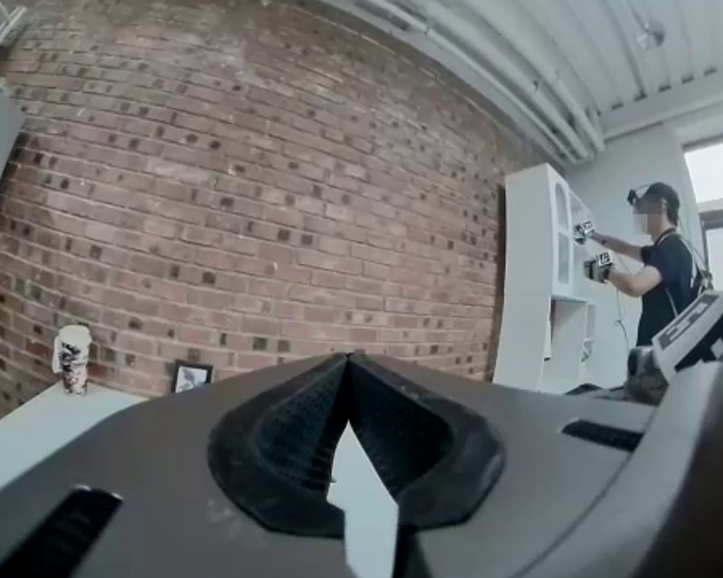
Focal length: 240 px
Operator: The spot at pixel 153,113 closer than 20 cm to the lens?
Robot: no
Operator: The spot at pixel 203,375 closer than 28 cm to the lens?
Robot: no
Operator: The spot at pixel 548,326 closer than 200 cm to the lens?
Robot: yes
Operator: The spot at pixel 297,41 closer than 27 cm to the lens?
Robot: no
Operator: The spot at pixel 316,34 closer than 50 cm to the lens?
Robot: no
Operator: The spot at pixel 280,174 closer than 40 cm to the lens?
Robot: no
